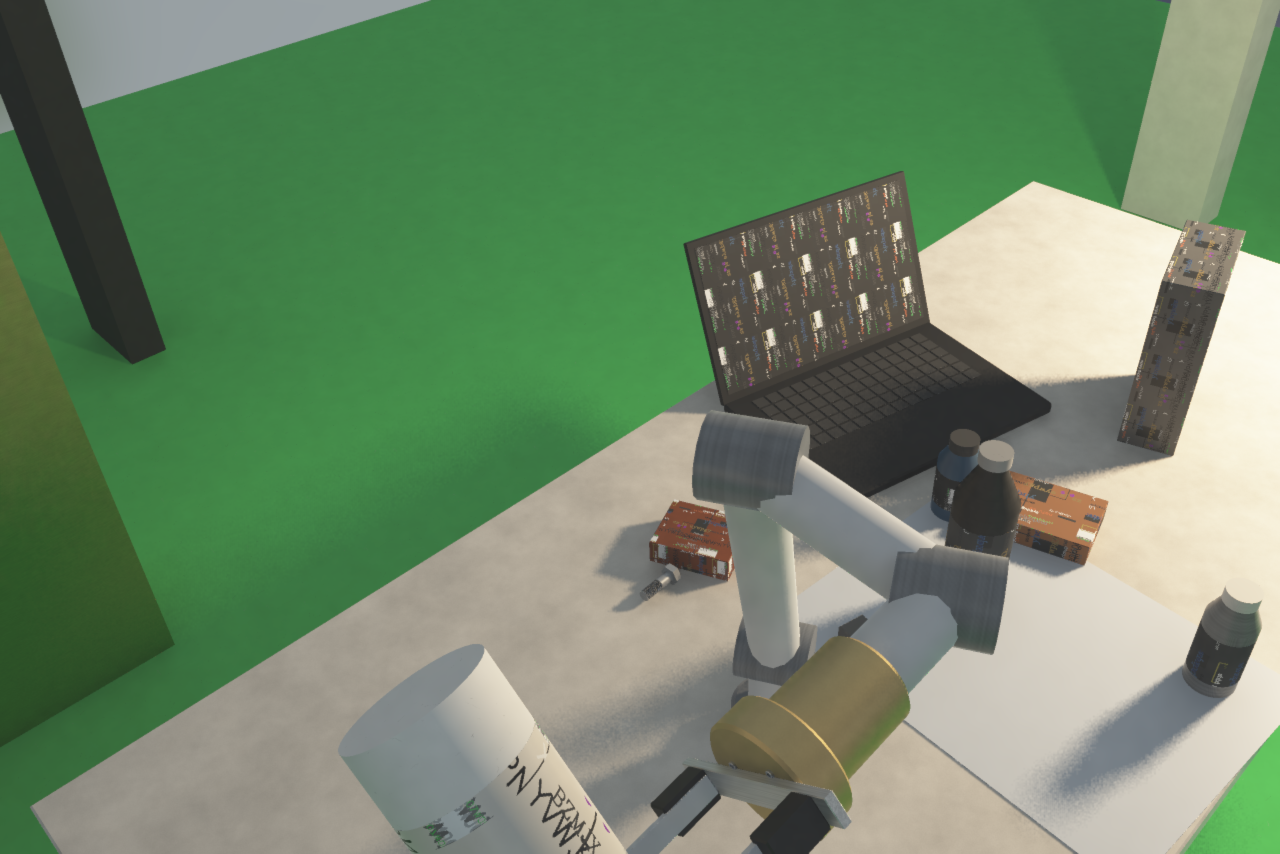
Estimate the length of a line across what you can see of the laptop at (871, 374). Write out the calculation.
True size ≈ 35.5 cm
Opposite edges: (794, 207), (918, 473)
Size in the image = √((918 − 794)² + (473 − 207)²) = 293 px
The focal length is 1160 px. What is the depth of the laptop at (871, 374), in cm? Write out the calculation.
Distance from the camera = focal length × true size / size in the image = 1160 × 35.5 / 293 = 140.5 cm
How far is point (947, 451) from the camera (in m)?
1.194
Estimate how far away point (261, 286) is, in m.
3.491
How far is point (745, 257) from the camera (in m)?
1.367
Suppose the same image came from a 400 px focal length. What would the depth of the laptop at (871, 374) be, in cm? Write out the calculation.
Distance from the camera = focal length × true size / size in the image = 400 × 35.5 / 293 = 48.5 cm
